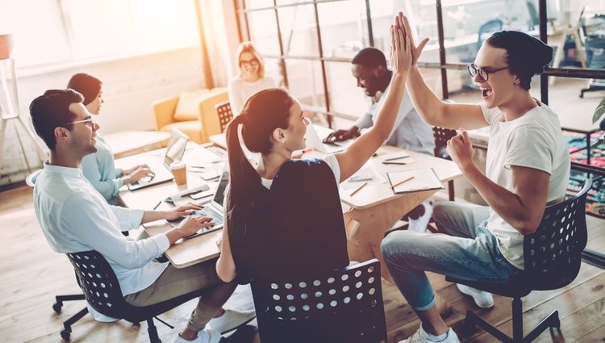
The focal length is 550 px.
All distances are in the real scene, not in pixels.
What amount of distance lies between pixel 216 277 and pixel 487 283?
3.53 ft

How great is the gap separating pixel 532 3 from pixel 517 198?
82.8 inches

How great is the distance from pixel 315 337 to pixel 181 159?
1775 mm

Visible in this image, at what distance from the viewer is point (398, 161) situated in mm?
2801

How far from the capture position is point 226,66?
20.0 feet

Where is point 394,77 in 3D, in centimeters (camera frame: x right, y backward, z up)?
(34, -204, 35)

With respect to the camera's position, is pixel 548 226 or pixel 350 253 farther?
pixel 350 253

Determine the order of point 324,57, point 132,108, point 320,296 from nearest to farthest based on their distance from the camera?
point 320,296, point 324,57, point 132,108

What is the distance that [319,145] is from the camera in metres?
2.94

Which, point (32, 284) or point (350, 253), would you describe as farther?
point (32, 284)

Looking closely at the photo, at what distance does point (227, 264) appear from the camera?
1.82 metres

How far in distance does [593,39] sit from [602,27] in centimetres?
18

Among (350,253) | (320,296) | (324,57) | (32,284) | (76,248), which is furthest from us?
(324,57)

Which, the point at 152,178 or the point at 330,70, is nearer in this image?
the point at 152,178

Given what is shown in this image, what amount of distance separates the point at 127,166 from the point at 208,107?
80.6 inches

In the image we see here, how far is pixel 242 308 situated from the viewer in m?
2.91

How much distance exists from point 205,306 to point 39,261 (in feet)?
7.11

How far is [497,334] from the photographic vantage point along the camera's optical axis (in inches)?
91.7

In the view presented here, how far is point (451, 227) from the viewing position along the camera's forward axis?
7.88 feet

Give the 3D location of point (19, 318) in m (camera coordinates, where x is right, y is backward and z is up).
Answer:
(-1.62, -3.15, -0.84)

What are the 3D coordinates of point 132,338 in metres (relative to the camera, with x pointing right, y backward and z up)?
(-0.86, -2.78, -0.84)

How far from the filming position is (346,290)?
67.1 inches

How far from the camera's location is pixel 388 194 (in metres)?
2.39
